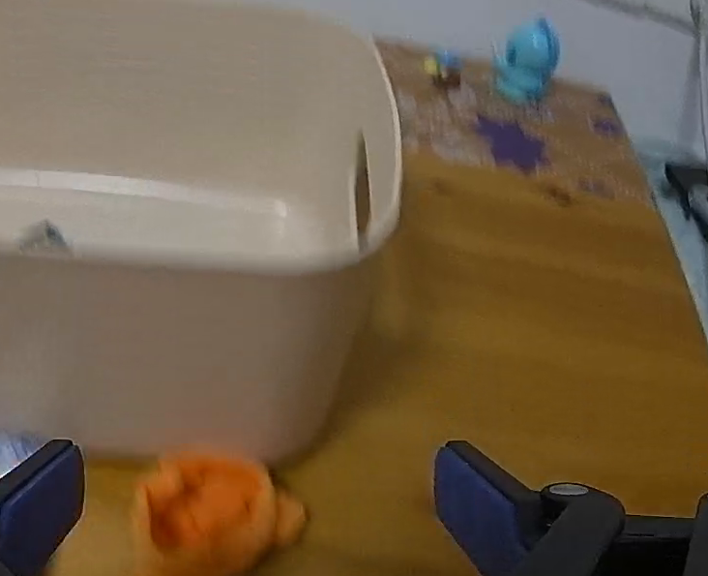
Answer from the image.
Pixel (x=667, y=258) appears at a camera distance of 0.444 metres.
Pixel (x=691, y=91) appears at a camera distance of 0.633 metres.
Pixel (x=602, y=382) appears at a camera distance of 0.349 metres.
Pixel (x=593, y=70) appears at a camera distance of 0.632 metres.
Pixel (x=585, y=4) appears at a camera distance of 0.592 metres.
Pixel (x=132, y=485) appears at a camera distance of 0.262 metres.
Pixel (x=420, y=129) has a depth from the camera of 0.510 metres.
